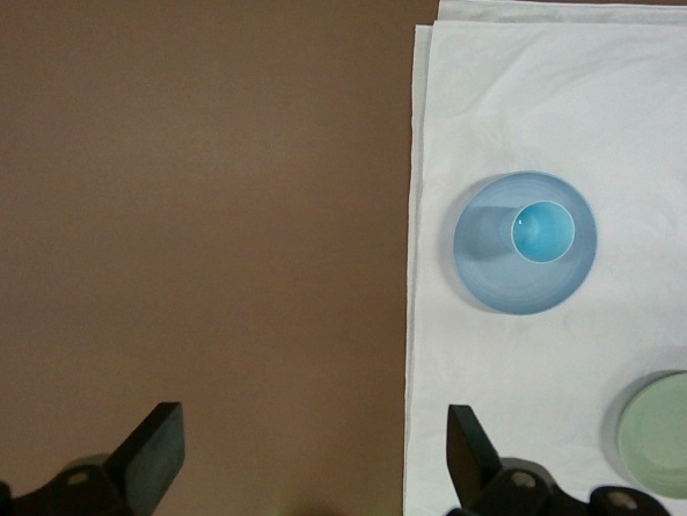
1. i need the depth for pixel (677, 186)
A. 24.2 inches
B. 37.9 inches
A. 24.2 inches
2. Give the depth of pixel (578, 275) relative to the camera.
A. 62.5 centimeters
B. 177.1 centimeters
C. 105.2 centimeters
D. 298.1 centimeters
A. 62.5 centimeters
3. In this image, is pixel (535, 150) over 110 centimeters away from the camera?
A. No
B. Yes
A. No
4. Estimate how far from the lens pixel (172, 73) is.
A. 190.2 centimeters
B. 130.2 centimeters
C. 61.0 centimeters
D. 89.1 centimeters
C. 61.0 centimeters
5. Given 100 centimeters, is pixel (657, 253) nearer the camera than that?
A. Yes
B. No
A. Yes
